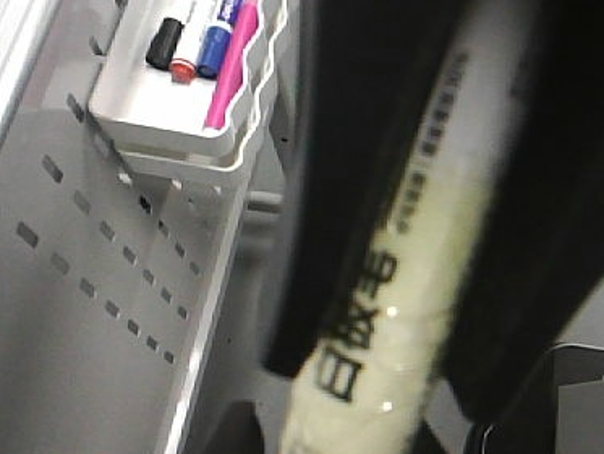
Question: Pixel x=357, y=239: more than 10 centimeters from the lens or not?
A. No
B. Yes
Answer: A.

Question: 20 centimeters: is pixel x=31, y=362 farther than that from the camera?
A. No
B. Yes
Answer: B.

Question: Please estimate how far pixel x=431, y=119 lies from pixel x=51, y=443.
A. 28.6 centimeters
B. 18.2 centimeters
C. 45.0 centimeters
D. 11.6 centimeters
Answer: C.

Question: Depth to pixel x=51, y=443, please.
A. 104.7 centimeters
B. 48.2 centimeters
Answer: B.

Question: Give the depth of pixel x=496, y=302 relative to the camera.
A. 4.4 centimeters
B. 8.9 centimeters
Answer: B.

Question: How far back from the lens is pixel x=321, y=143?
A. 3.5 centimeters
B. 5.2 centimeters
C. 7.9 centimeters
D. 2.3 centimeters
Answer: C.

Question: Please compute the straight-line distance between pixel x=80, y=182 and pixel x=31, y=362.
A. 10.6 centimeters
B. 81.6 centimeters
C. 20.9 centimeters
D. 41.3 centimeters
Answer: A.

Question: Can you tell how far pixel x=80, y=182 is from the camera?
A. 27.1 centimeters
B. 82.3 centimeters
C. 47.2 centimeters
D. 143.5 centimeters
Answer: C.

